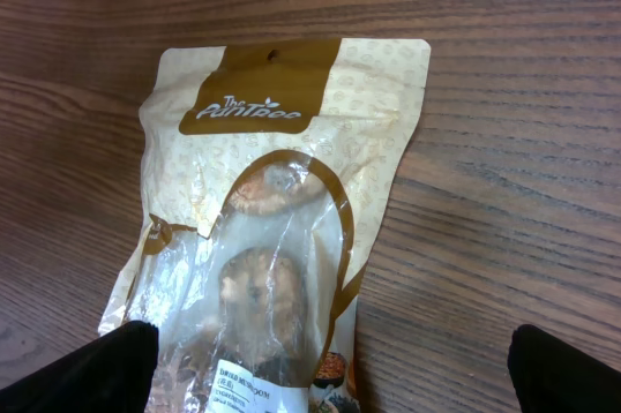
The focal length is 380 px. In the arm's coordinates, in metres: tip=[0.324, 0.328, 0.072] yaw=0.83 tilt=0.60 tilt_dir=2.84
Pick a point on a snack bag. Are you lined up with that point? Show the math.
Snack bag: at (281, 120)
Spot straight below the gripper: (383, 300)
Gap right in the picture ≈ -0.045 m
Gap up in the picture ≈ 0.082 m
Picture right, in the arm's axes = (cos(yaw), sin(yaw)) = (cos(0.83), sin(0.83)) = (0.675, 0.738)
Picture up, in the arm's axes = (-sin(yaw), cos(yaw)) = (-0.738, 0.675)
Move = gap right × picture right + gap up × picture up = -0.045 × (0.675, 0.738) + 0.082 × (-0.738, 0.675) = (-0.091, 0.022) m
Target = tip + move = (0.324, 0.328) + (-0.091, 0.022) = (0.233, 0.350) m
Length of the move = √((-0.091)² + 0.022²) = 0.094 m
Lined up (within 0.02 m)? 0.094 ≥ 0.02, so no
